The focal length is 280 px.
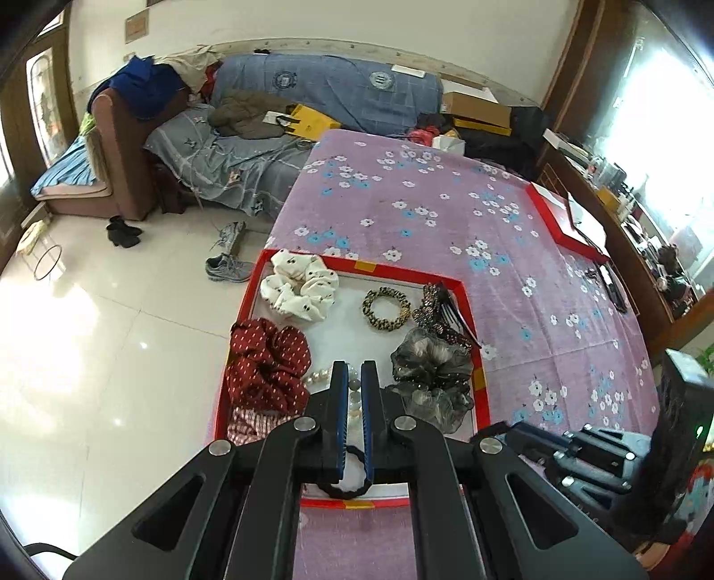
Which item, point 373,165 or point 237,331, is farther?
point 373,165

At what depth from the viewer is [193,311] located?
43.74 inches

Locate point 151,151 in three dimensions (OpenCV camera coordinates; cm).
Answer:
(-115.5, -83.0, 106.7)

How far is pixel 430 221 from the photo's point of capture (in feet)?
1.53

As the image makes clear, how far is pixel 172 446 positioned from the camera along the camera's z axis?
0.78m

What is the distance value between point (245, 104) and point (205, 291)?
1130mm

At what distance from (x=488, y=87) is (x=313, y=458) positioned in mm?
2091

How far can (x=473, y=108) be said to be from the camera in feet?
3.42

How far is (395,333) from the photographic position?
31.4 centimetres

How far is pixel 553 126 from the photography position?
1.01 m

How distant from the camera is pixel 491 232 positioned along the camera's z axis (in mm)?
488

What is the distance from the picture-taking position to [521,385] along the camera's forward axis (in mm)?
308

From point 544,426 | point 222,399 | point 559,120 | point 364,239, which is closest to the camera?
point 222,399

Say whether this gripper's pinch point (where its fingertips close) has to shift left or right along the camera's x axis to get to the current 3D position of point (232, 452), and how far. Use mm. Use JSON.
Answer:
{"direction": "left", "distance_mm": 35}

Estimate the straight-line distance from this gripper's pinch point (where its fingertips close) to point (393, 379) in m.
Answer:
0.16

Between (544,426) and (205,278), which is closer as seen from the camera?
(544,426)

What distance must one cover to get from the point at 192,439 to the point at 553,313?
1179mm

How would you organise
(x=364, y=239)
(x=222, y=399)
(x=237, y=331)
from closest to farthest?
(x=222, y=399) → (x=237, y=331) → (x=364, y=239)

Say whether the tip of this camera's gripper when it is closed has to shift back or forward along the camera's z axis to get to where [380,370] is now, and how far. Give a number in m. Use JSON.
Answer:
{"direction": "forward", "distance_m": 0.153}

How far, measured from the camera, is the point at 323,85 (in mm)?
1251

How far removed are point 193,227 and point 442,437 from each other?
170.4 centimetres

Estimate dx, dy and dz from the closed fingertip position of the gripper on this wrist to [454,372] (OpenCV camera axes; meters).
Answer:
(0.099, 0.039, 0.125)

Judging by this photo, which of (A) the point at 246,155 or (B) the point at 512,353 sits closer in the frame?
(B) the point at 512,353

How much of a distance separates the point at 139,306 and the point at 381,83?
1796 millimetres

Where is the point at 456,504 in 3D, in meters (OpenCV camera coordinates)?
(0.023, 0.047, 0.046)

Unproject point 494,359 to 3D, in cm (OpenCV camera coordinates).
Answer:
(18.5, 8.2, 32.6)

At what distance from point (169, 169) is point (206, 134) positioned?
0.29m
